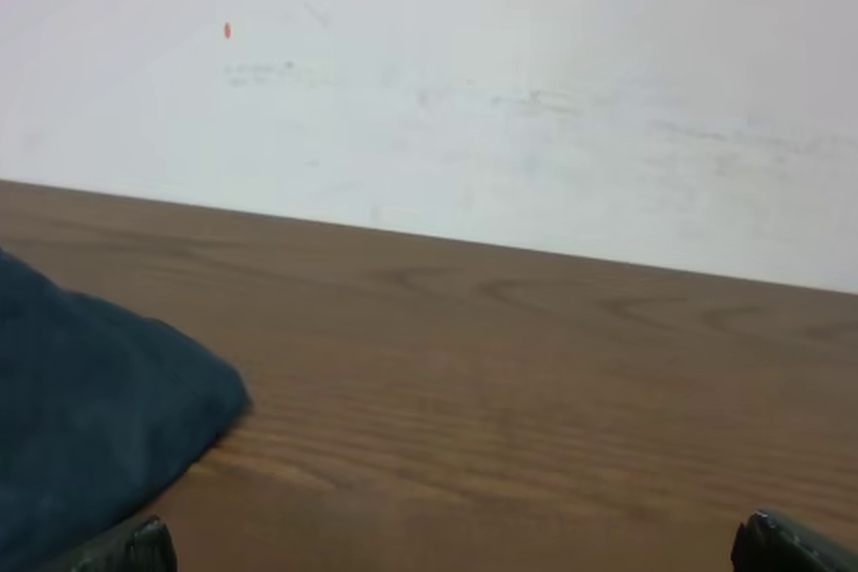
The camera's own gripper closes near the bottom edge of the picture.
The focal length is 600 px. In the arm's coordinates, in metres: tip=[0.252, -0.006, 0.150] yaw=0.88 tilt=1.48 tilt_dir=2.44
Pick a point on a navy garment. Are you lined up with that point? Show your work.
Navy garment: pixel (48, 403)
Spot straight below the gripper: below the image
Error right in the image ≈ -0.176 m
Error up in the image ≈ 0.159 m
Image right, in the arm's axes = (cos(yaw), sin(yaw)) = (cos(0.88), sin(0.88)) = (0.637, 0.771)
Image up, in the arm's axes = (-sin(yaw), cos(yaw)) = (-0.771, 0.637)
Move = error right × image right + error up × image up = -0.176 × (0.637, 0.771) + 0.159 × (-0.771, 0.637) = (-0.235, -0.034) m
New position = tip + move = (0.252, -0.006) + (-0.235, -0.034) = (0.017, -0.040) m
Distance to move = √((-0.235)² + (-0.034)²) = 0.237 m
Lined up (within 0.02 m)? 0.237 ≥ 0.02, so no
